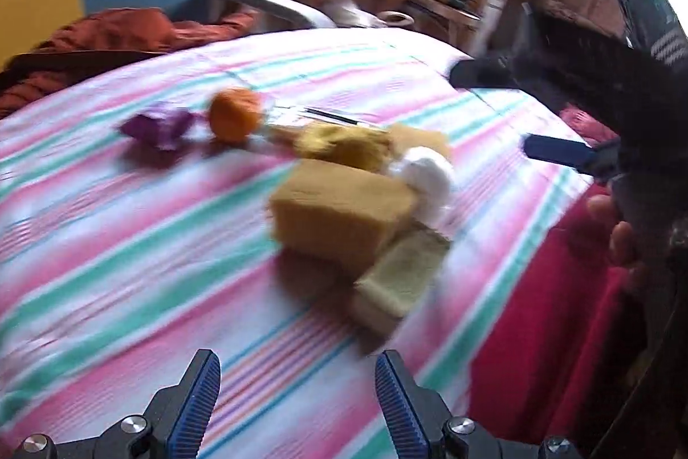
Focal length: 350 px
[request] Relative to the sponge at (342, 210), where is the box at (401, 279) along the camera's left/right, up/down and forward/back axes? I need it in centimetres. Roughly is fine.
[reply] Right 3cm; down 4cm; back 0cm
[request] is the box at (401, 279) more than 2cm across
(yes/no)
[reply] Yes
